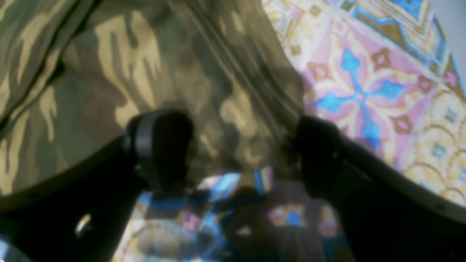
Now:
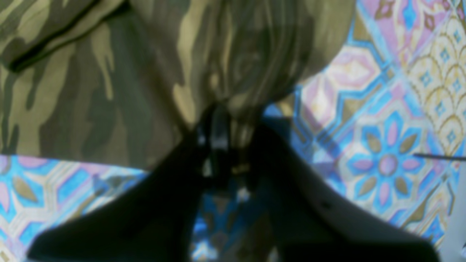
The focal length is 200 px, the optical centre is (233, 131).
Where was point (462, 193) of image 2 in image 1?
out of view
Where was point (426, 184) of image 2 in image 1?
out of view
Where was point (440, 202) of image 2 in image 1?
out of view
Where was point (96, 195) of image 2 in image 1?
out of view
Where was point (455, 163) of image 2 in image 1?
out of view
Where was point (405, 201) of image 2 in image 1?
out of view
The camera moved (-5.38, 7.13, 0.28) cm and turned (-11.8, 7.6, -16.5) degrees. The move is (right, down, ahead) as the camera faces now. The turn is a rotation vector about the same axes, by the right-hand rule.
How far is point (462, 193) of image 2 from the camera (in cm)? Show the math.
Same point in image 1: out of view, so can't triangulate
Depth by eye: about 17.7 cm
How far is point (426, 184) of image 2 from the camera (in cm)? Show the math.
Same point in image 1: out of view, so can't triangulate
Depth by eye: about 16.7 cm
